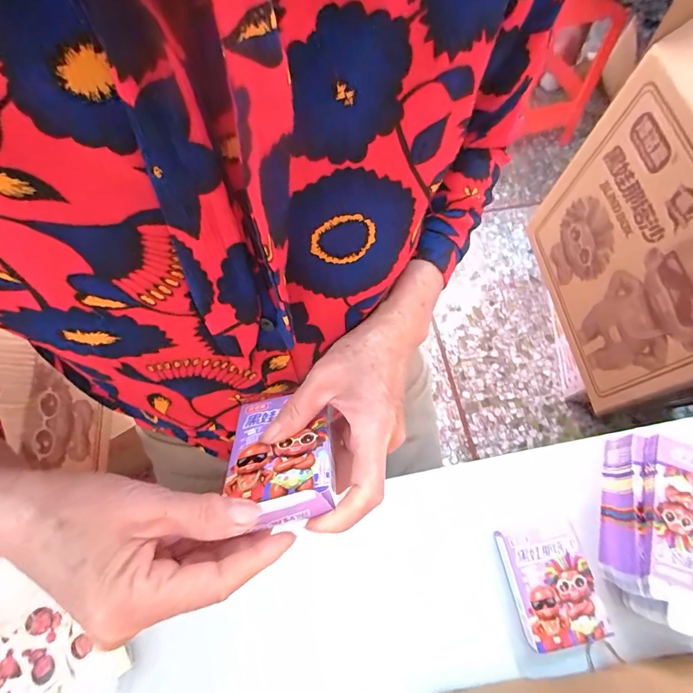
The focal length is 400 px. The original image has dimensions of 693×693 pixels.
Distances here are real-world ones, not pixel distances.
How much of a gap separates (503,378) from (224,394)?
950 millimetres

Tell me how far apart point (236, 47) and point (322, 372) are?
172 millimetres

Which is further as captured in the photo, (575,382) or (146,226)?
(575,382)

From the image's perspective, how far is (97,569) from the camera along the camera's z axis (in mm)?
172

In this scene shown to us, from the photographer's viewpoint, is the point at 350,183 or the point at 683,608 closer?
the point at 350,183

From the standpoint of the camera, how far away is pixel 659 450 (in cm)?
33.9

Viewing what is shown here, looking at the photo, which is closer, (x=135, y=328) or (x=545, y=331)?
(x=135, y=328)

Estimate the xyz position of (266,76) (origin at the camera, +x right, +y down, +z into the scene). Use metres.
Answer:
(-0.027, -0.090, 0.133)

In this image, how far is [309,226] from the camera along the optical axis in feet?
0.719

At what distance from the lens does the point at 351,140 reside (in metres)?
0.191

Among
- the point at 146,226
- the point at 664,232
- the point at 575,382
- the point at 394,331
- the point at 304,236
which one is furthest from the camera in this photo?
the point at 575,382

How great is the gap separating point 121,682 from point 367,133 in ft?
1.435

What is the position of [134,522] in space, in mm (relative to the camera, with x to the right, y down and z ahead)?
(-99, 82, 186)

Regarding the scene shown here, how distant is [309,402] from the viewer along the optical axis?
0.820ft

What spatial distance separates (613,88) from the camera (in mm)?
1327

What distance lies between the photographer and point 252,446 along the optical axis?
0.253 m

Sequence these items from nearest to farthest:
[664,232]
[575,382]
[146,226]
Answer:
[146,226]
[664,232]
[575,382]

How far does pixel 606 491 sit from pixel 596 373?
58.8 cm

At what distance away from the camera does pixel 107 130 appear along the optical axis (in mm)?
161

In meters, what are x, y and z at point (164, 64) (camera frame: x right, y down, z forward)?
(-0.066, -0.103, 0.145)

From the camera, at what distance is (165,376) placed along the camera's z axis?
10.57 inches

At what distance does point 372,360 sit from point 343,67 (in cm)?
15.4

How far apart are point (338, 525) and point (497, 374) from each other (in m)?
0.978
